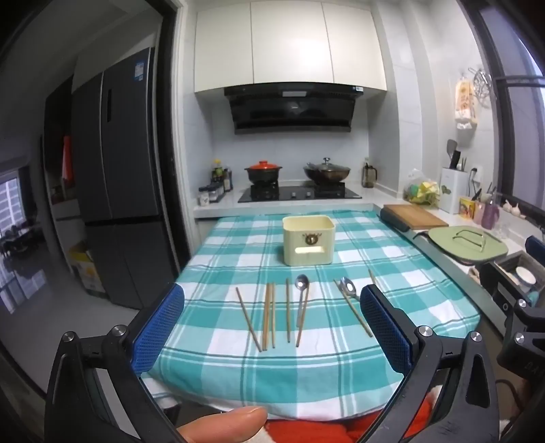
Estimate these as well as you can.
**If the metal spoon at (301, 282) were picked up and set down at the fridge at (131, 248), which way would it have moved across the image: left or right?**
Left.

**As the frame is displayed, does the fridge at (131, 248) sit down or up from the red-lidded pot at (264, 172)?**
Down.

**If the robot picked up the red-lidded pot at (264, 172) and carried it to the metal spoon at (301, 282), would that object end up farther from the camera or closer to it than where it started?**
Closer.

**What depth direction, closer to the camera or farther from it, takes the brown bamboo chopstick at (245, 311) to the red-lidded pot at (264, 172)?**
Farther.

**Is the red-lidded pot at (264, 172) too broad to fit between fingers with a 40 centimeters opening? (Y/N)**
N.

